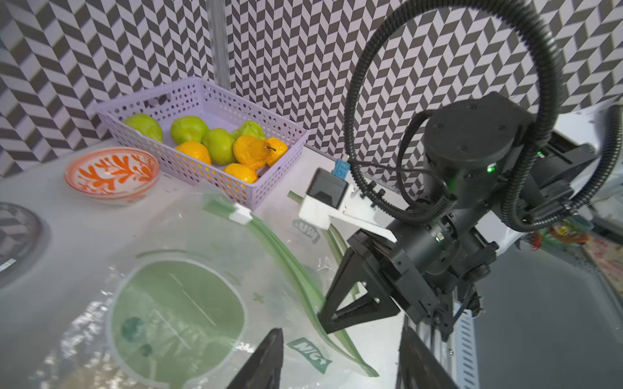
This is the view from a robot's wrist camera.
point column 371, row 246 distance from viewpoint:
207mm
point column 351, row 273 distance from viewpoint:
199mm
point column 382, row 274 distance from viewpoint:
195mm
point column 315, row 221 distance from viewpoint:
194mm
